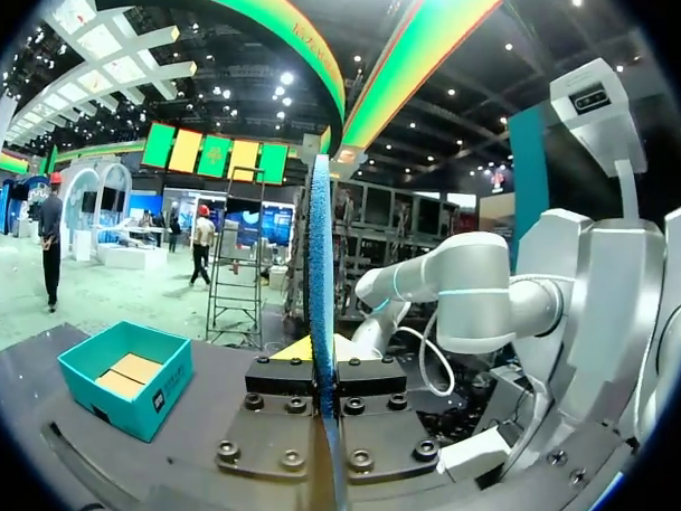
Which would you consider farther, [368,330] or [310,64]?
[310,64]

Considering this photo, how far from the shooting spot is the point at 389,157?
6732 millimetres

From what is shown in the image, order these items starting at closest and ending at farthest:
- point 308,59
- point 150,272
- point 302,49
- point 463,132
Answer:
point 302,49
point 308,59
point 150,272
point 463,132

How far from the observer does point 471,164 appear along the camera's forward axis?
6170 millimetres

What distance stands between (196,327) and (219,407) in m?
2.54

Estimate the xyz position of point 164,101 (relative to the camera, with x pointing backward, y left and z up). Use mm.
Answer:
(-4286, 5066, 4429)

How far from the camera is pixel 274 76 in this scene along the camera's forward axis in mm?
4097

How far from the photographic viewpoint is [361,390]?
3.03 inches

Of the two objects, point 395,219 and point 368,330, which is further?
point 395,219

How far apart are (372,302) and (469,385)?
1932 mm

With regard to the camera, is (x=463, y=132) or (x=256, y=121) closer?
(x=463, y=132)

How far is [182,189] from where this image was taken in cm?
581.2

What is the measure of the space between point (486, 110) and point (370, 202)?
181.97 inches

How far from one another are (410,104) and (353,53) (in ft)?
6.06

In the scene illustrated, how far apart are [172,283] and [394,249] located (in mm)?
4316

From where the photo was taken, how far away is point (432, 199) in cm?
247.5

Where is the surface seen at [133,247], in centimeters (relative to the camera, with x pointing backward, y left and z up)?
(-422.2, 515.0, 15.7)

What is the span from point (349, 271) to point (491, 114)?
17.517 ft

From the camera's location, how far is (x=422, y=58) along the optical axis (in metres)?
3.00

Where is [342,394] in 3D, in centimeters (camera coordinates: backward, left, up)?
(-7.7, -0.1, -5.1)

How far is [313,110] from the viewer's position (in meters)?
5.45

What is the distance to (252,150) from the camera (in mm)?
6193

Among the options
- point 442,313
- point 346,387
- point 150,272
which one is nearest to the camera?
point 346,387
